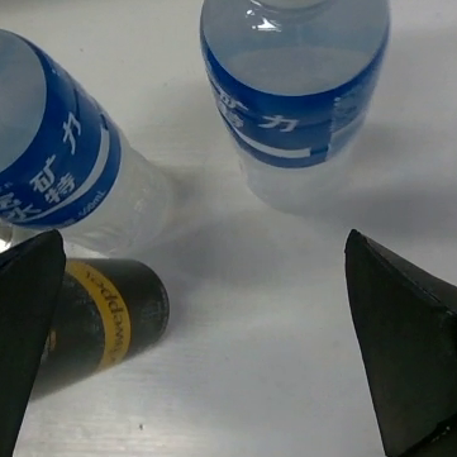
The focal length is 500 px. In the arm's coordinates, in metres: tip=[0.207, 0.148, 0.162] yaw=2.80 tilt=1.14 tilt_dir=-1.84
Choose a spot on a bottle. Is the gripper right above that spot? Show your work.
Bottle: pixel (295, 10)
Going straight down, the gripper lands at: (256, 282)
Offset right in the picture ≈ 0.030 m
Offset up in the picture ≈ 0.061 m
Picture right, in the arm's axes = (cos(yaw), sin(yaw)) = (cos(2.80), sin(2.80)) = (-0.942, 0.335)
Picture up, in the arm's axes = (-sin(yaw), cos(yaw)) = (-0.335, -0.942)
Move = offset right × picture right + offset up × picture up = 0.030 × (-0.942, 0.335) + 0.061 × (-0.335, -0.942) = (-0.049, -0.047) m
Goal = tip + move = (0.207, 0.148) + (-0.049, -0.047) = (0.158, 0.101) m
Distance to move = √((-0.049)² + (-0.047)²) = 0.068 m
Lined up (within 0.02 m)? 0.068 ≥ 0.02, so no
